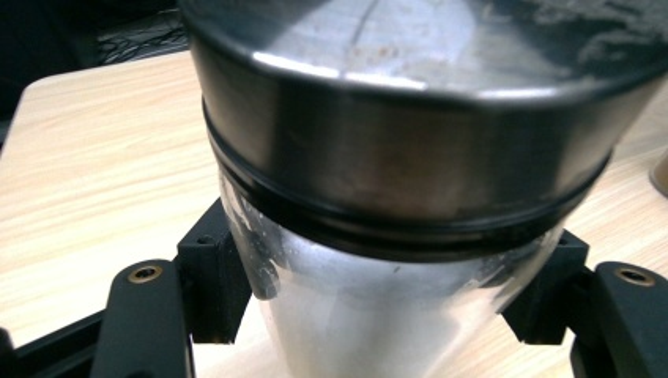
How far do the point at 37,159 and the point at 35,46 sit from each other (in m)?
1.404

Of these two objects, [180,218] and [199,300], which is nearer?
[199,300]

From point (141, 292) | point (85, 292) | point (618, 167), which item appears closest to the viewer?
point (141, 292)

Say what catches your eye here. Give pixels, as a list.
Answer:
- clear jar (378, 315)
- metal lid (410, 111)

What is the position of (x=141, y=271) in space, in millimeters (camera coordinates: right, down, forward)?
(-40, 17, 70)

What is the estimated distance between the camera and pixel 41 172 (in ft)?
1.021

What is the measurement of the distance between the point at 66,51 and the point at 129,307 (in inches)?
69.36

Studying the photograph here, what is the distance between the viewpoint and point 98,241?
256mm

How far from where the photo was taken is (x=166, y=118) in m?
0.356

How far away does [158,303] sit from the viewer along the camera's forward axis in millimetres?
61

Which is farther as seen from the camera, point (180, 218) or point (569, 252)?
point (180, 218)

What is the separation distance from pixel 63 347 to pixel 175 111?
0.342 meters

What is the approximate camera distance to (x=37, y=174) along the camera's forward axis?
30.9 cm

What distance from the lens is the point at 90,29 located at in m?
1.725

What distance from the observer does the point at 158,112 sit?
0.364m

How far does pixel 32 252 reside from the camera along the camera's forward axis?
0.835 feet

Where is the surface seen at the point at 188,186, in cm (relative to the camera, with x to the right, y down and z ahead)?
(-12.3, -0.2, 28.8)

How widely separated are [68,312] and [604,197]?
0.425 m
